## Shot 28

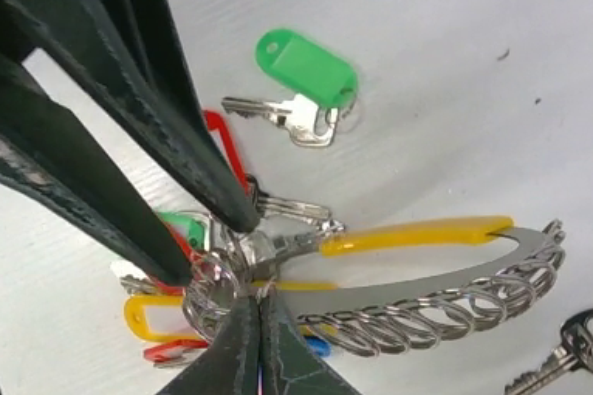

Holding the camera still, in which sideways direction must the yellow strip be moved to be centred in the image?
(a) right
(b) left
(b)
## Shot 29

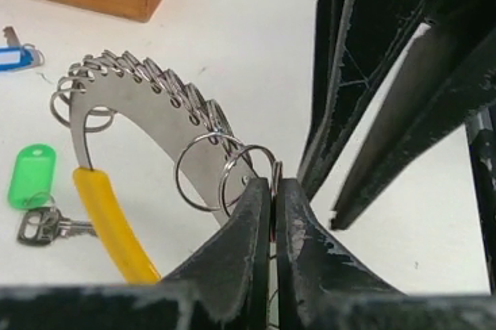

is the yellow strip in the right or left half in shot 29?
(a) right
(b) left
(b)
